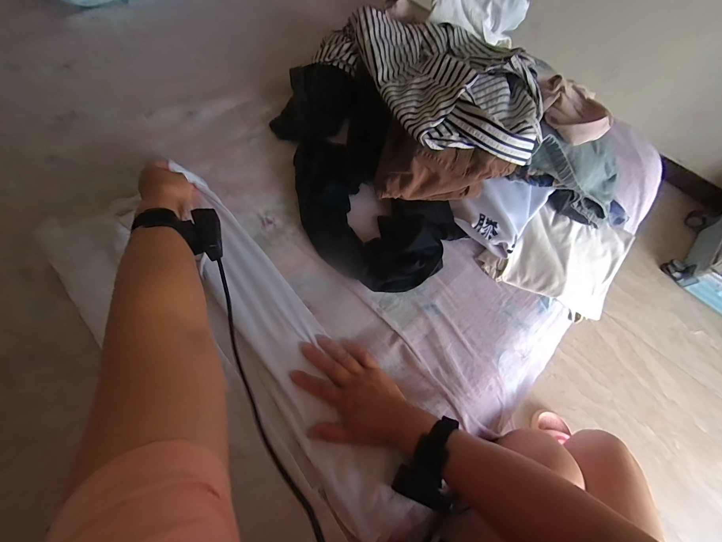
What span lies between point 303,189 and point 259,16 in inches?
26.35

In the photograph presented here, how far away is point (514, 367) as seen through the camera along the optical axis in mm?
486

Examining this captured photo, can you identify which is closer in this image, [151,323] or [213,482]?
[213,482]

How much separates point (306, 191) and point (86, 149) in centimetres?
43.6

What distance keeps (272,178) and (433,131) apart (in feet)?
0.967

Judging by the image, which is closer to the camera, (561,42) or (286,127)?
(286,127)

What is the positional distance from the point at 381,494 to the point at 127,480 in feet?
1.089

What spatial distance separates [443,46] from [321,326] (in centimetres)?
63.4

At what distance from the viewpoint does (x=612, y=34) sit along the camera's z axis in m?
1.271

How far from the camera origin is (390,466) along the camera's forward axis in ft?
1.326

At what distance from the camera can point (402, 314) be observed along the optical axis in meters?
0.478

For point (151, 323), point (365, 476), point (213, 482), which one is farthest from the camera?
point (365, 476)

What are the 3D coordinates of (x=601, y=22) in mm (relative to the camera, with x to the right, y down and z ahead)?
(1012, -1044, 1277)

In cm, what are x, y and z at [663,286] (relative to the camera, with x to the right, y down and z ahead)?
(112.7, 5.8, 113.3)

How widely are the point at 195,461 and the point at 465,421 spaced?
1.191 feet

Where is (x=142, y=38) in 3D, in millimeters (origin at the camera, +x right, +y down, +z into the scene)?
(-530, -561, 736)

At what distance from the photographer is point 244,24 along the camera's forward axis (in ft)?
2.728

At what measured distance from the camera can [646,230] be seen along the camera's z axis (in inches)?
47.49

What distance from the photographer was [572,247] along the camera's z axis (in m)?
0.538

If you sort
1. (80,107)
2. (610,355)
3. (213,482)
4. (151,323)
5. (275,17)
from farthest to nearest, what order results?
(610,355) > (275,17) > (80,107) > (151,323) > (213,482)

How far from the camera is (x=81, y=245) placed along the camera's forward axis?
1.489ft

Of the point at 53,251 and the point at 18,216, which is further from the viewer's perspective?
the point at 18,216

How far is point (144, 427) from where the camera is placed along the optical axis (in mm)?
190
